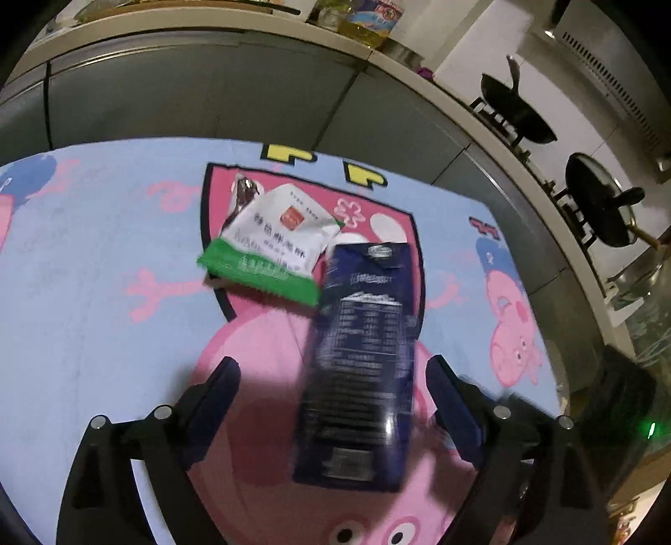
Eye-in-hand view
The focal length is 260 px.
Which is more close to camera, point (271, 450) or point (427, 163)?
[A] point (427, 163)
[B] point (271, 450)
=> B
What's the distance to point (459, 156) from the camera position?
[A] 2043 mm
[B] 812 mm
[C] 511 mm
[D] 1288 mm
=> C
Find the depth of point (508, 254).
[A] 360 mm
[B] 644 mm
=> A
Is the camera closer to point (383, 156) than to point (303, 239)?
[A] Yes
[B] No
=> B
